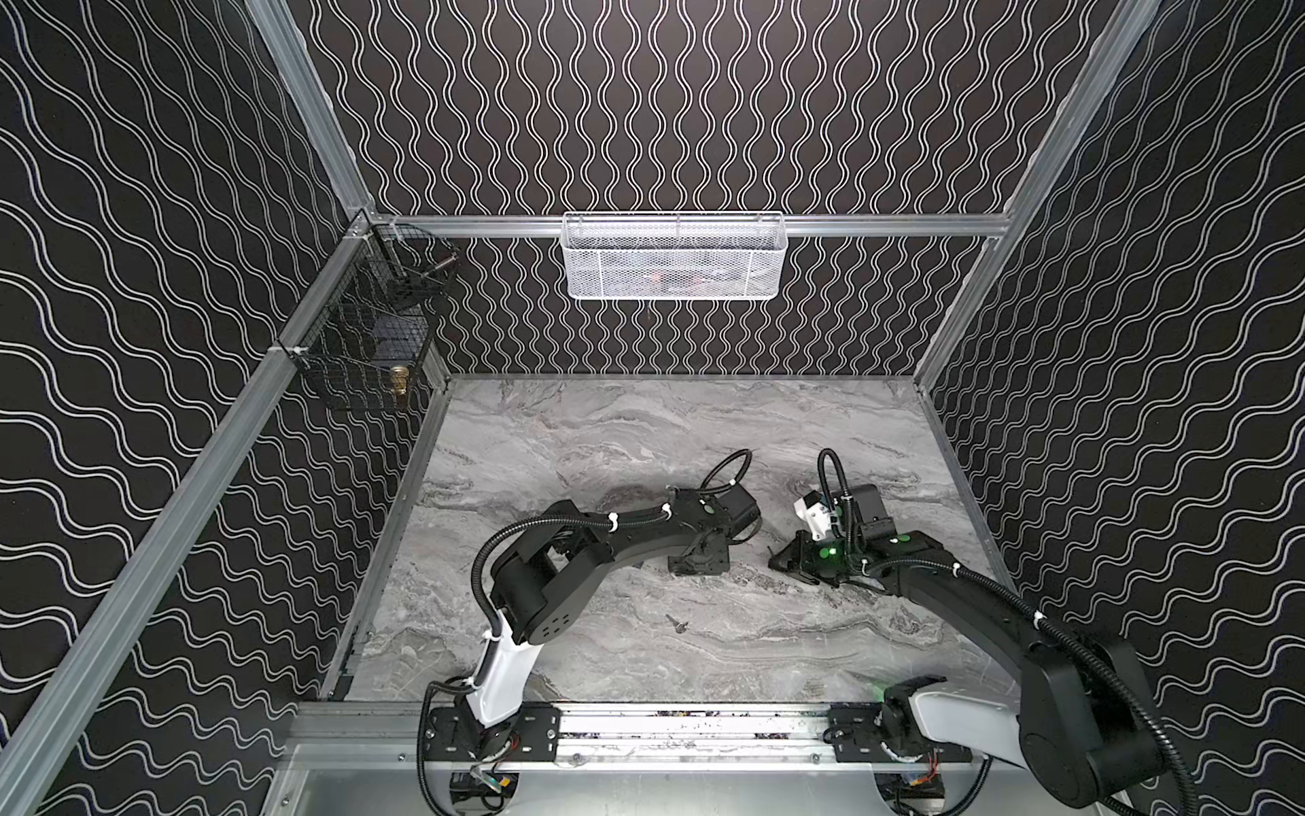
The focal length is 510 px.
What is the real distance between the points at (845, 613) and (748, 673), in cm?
20.2
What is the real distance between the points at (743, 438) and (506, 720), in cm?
69.6
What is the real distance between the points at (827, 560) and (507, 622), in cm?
46.1
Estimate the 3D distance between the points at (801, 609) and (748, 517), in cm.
24.3
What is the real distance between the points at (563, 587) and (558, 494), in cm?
53.8
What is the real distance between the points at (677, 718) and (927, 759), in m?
0.364
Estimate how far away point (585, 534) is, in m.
0.541
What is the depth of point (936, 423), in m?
1.203
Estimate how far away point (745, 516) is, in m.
0.760
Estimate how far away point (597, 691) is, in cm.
79.9
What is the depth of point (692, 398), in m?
1.198
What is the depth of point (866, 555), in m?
0.663
